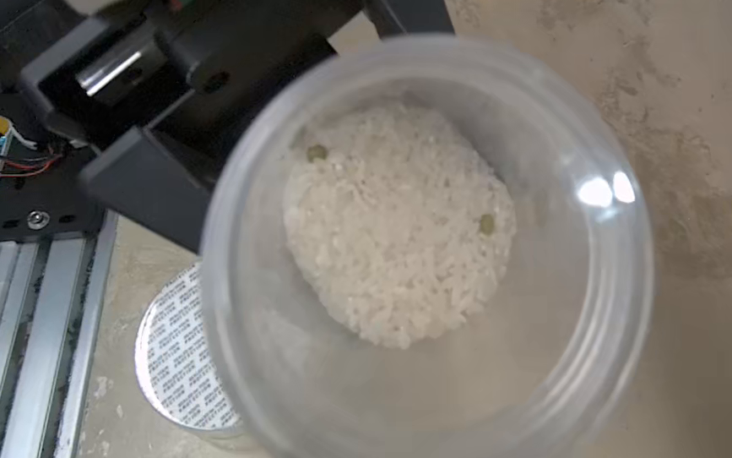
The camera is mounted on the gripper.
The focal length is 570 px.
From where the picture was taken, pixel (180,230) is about six inches away.
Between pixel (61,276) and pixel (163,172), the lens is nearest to pixel (163,172).
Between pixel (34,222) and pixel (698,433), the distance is nineteen inches.
